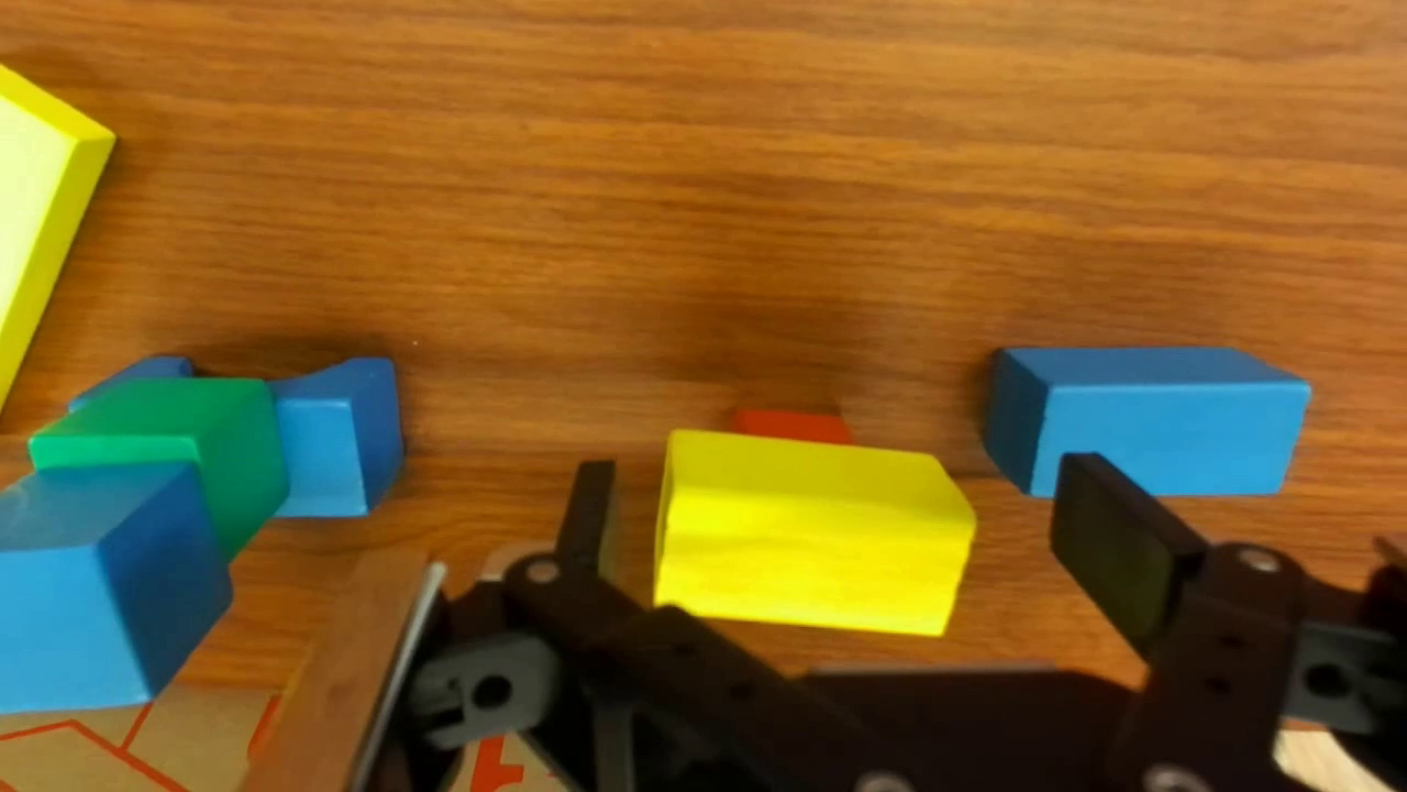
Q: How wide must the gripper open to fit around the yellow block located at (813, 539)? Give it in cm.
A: Maybe 3.8 centimetres.
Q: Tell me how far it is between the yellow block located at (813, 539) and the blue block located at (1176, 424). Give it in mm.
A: They're about 88 millimetres apart.
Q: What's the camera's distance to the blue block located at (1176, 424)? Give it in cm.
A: 17.7 centimetres, roughly.
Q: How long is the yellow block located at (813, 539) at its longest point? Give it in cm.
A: I'd guess 6.1 centimetres.
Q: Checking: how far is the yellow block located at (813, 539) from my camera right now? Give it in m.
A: Maybe 0.155 metres.
